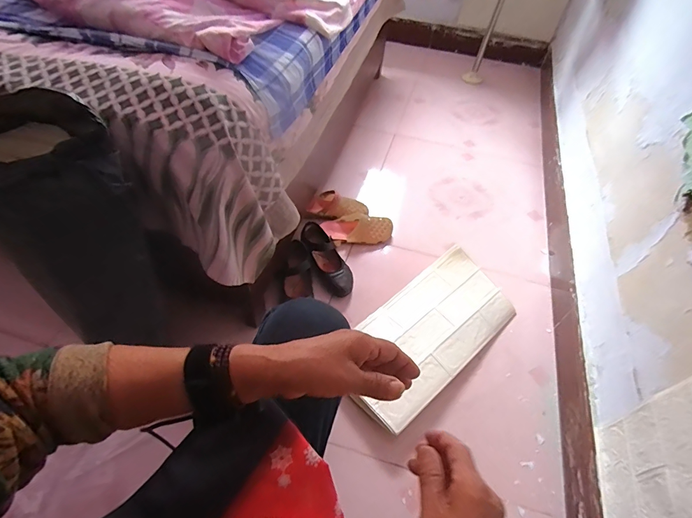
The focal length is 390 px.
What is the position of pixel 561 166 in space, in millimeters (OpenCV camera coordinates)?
(717, -309, 1301)

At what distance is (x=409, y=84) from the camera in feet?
6.003

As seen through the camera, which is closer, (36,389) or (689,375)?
(36,389)

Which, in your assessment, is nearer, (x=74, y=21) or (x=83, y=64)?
(x=83, y=64)

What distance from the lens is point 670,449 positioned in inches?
22.69

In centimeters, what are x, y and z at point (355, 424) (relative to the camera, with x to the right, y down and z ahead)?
(2.2, 36.2, 85.4)

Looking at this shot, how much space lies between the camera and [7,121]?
585mm

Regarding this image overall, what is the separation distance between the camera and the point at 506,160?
1.508 meters

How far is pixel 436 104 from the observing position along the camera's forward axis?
1.758 meters

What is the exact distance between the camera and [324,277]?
104.5 cm

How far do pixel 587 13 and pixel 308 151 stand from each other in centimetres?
132.1

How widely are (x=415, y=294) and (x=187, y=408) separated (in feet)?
2.479

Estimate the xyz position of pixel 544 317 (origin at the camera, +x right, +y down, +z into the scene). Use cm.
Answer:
(54.1, 15.9, 106.4)

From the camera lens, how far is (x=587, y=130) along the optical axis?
116.8 centimetres

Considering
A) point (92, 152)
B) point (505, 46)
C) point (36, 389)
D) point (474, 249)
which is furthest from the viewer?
point (505, 46)

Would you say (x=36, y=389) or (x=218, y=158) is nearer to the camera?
(x=36, y=389)

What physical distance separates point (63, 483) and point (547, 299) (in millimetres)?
1205

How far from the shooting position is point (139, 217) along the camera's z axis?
648mm

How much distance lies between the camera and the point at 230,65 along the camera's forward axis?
673 mm

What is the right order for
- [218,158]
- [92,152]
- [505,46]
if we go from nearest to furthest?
[92,152], [218,158], [505,46]

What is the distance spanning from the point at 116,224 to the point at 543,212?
1249 millimetres

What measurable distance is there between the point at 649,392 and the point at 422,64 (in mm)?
1784

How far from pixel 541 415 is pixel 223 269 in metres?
0.766
